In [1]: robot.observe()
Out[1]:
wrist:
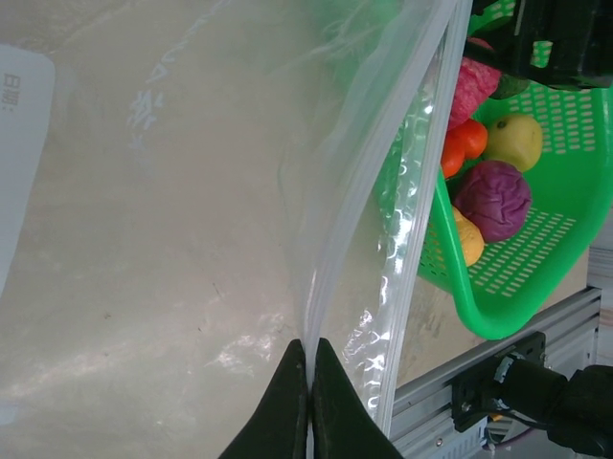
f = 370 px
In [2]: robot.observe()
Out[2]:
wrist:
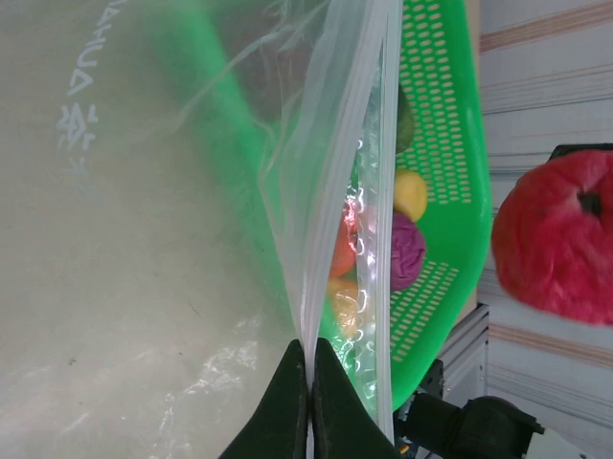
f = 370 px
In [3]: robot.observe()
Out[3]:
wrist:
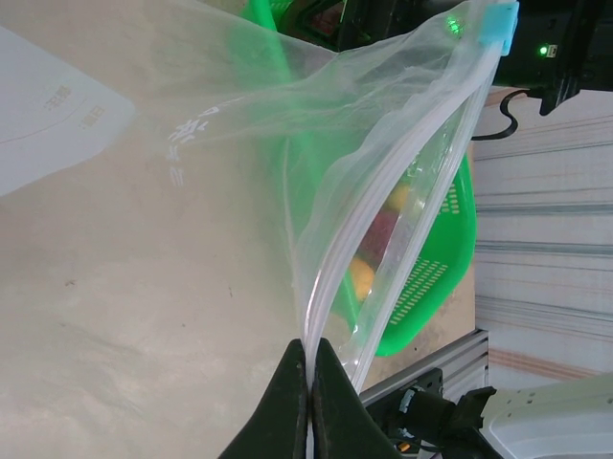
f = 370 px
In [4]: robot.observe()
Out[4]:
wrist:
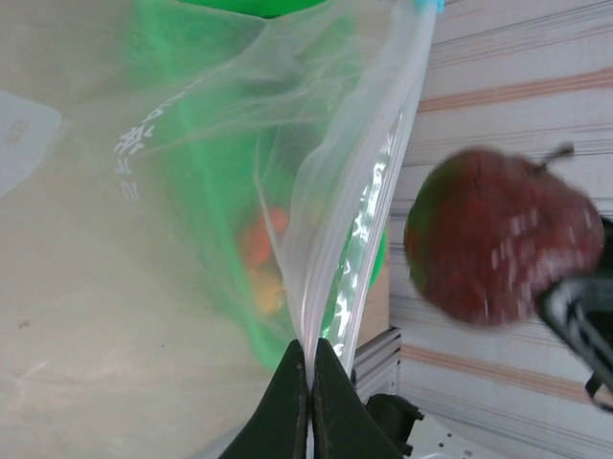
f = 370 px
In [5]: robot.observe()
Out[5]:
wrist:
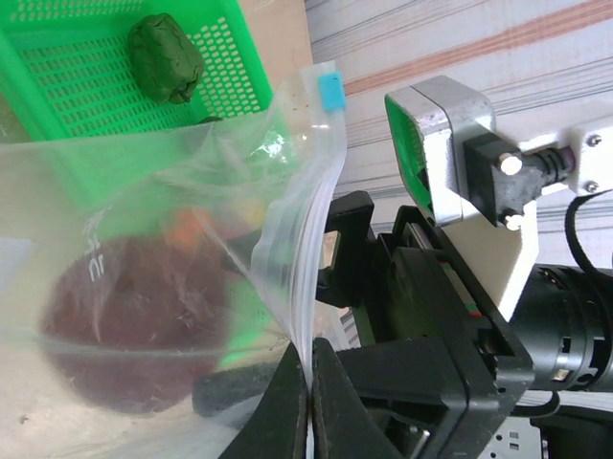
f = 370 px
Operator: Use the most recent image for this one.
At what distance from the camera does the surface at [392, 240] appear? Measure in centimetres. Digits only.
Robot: 19.0
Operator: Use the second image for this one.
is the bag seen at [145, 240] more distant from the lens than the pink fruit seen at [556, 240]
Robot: yes
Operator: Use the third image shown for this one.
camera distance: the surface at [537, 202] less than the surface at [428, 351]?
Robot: no
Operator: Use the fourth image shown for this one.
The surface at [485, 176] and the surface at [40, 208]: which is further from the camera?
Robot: surface at [40, 208]
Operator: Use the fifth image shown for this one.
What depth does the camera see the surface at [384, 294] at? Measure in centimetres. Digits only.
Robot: 17.5
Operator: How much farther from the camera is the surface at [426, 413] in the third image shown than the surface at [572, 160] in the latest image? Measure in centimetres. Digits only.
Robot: 39.9
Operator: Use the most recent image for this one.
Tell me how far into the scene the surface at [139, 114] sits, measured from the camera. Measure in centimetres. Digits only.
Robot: 40.6
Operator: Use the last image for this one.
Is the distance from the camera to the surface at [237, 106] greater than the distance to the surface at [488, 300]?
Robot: yes
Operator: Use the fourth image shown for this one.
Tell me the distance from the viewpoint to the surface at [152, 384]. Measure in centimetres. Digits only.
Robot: 34.6
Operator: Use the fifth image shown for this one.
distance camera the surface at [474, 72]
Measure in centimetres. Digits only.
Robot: 65.3
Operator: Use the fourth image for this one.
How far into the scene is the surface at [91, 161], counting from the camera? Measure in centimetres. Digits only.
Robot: 29.5
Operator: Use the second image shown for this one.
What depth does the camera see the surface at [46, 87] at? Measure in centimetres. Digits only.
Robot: 19.3
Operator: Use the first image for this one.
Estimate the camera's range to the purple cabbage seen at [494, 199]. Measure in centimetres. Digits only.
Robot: 32.4
